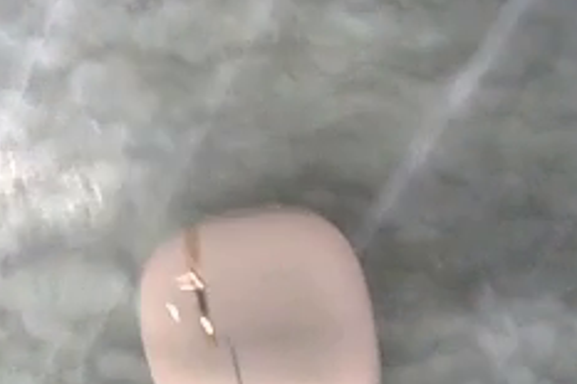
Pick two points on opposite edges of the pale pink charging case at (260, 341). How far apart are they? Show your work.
Actual size ≈ 4.4 cm
Edges: (147, 359), (372, 324)
Size in the image = √((372 - 147)² + (359 - 324)²) = 228 px
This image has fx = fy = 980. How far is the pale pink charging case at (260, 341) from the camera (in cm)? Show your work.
Distance from the camera = focal length × actual size / size in the image = 980 × 4.4 / 228 = 18.9 cm
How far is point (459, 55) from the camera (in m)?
0.18
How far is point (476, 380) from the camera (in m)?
0.21
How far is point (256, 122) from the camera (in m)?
0.19
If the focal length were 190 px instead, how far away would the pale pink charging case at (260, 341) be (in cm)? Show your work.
Distance from the camera = focal length × actual size / size in the image = 190 × 4.4 / 228 = 3.7 cm
